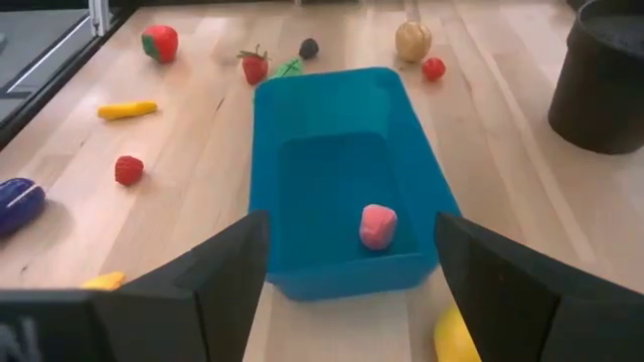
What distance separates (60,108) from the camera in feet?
1.336

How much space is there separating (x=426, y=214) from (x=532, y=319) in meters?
0.181

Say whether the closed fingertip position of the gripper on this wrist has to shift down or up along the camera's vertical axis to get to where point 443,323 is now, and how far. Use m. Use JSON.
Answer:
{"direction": "down", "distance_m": 0.065}

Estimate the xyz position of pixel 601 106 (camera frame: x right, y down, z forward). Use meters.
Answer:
(0.235, -0.062, 0.272)

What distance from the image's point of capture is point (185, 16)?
1.845 feet

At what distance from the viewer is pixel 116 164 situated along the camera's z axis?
30.5 cm

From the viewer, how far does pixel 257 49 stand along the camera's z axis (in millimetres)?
468

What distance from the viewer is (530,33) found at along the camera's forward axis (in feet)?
1.478

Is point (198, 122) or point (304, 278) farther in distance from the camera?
point (198, 122)

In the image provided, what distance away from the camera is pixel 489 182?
292 mm

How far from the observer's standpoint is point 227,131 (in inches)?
14.05

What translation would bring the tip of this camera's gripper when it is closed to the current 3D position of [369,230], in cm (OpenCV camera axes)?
(2.5, 1.8, 12.7)

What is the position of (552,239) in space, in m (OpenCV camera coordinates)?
(0.181, 0.046, 0.253)

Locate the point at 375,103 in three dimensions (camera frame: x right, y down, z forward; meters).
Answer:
(0.053, -0.074, 0.312)

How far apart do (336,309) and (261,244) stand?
0.153m

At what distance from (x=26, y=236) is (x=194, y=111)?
0.647ft

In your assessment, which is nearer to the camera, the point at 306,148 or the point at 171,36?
the point at 306,148

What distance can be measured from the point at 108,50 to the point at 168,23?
0.351 feet

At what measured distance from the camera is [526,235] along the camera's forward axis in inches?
10.09

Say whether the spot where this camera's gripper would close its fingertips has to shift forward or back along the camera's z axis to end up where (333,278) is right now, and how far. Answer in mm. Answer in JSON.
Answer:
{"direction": "forward", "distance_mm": 85}

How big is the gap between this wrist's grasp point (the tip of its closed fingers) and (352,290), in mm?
122

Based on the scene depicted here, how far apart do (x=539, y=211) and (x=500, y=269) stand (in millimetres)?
240

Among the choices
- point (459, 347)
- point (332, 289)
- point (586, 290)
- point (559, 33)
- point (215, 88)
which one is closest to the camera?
point (586, 290)

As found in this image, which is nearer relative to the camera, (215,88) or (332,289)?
(332,289)

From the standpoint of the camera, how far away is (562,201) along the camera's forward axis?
0.900 ft

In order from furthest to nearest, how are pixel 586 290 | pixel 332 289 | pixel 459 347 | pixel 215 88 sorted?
pixel 215 88 > pixel 332 289 > pixel 459 347 > pixel 586 290
